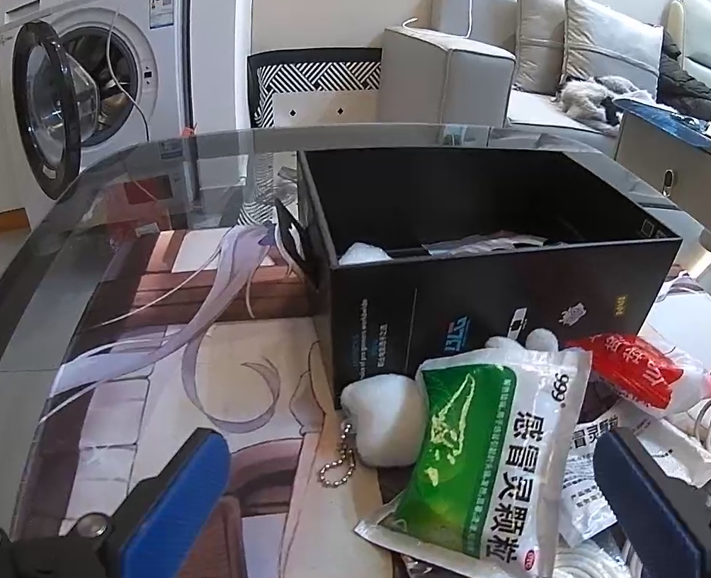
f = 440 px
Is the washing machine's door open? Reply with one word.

Yes

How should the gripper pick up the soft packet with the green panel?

Grip it gently around its middle so that it doesn't tear or burst.

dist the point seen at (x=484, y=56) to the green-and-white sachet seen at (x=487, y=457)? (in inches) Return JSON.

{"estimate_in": 40.0}

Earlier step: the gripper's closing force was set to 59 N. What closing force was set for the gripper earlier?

The closing force was set to 59 N.

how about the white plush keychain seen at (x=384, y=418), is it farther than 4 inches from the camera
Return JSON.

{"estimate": true}

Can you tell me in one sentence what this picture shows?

A gripper's two blue-padded fingers reach toward a table holding an open box, some packets and a fluffy keychain, with a living area and a household appliance behind.

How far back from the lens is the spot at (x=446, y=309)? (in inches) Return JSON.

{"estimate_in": 6.4}

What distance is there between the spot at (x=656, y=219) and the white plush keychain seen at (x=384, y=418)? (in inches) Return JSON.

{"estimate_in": 6.8}

